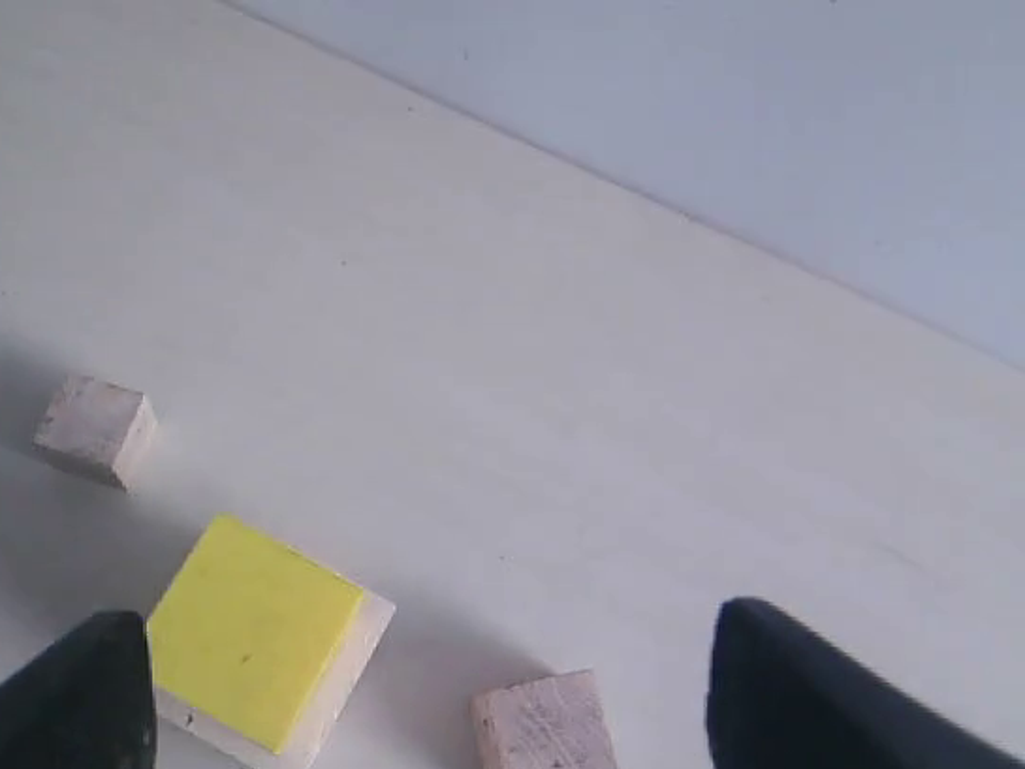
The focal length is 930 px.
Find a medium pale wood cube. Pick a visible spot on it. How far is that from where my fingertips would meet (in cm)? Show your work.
Where the fingertips would meet: at (431, 676), depth ≈ 12.0 cm
Medium pale wood cube: at (546, 751), depth ≈ 39.5 cm
Forward = object depth − fingertip depth = 39.5 − 12.0 = 27.5 cm
Right of the fingertips ≈ 5.2 cm
Down from the fingertips ≈ 10.8 cm
Total distance = √(forward² + right² + down²) = √(27.5² + 5.2² + 10.8²) = 30.0 cm
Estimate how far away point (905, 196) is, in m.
0.47
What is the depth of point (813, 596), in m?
0.48
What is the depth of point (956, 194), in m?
0.46
